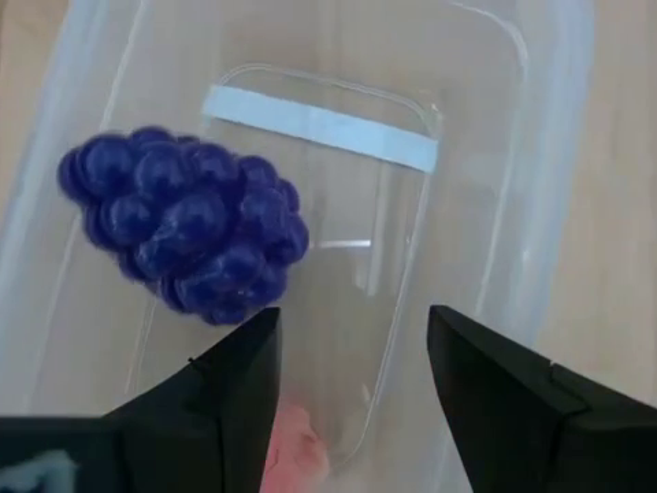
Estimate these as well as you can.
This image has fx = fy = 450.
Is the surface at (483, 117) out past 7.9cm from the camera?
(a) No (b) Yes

b

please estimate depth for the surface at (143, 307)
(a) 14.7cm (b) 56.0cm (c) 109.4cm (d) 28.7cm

a

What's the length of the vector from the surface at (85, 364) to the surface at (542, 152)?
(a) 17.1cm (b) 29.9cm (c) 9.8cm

a

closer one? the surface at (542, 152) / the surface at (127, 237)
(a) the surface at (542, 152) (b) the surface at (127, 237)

b

